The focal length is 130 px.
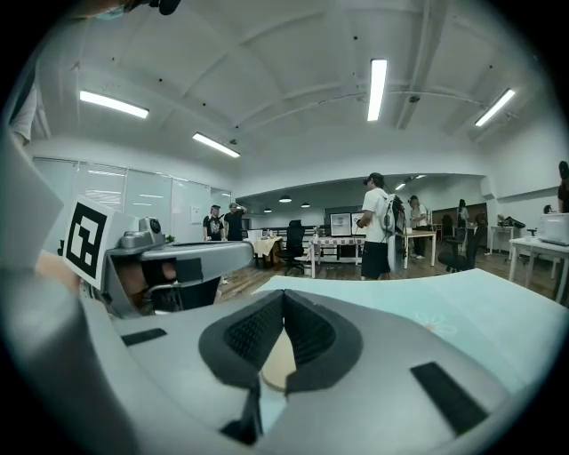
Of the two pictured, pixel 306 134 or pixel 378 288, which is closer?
pixel 378 288

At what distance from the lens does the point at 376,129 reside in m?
2.553

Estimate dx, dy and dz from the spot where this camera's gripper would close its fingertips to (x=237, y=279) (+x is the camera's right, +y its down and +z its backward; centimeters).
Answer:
(-93.1, 105.2, -244.0)

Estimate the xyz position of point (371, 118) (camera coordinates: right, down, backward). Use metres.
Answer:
(1.476, -1.808, -1.672)

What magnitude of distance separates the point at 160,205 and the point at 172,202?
12.51 inches

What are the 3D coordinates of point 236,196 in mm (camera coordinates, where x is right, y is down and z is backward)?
(-1673, -998, -4495)

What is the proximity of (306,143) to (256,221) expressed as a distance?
4.305 m

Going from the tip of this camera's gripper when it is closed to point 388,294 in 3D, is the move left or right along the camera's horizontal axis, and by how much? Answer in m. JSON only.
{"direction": "right", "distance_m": 0.421}

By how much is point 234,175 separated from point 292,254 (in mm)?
3508

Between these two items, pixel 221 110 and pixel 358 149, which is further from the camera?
pixel 358 149

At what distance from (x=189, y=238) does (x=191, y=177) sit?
1.610 meters

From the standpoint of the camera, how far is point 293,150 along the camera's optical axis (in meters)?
3.509

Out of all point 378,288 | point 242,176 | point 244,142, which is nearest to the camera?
point 378,288

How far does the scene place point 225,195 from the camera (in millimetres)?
4161

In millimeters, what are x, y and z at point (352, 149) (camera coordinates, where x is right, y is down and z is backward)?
(1709, -1886, -2876)

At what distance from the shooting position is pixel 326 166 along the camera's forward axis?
3.183m

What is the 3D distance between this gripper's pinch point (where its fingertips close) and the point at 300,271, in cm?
287.3

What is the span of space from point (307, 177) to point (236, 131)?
7.482 ft

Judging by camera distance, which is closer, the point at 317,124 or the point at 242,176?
the point at 317,124

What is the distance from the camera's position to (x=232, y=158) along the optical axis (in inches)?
166.21

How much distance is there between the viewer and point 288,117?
276.3 cm

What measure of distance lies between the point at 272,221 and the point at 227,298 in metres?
4.841

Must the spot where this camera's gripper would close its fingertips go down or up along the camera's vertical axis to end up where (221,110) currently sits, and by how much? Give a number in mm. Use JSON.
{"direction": "up", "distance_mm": 2622}

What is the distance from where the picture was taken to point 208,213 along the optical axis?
3.517 m

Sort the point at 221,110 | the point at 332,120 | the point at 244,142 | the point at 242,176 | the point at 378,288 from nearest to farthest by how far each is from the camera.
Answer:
the point at 378,288, the point at 221,110, the point at 332,120, the point at 244,142, the point at 242,176

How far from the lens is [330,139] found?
307.2 centimetres

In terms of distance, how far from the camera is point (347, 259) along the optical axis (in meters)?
3.015
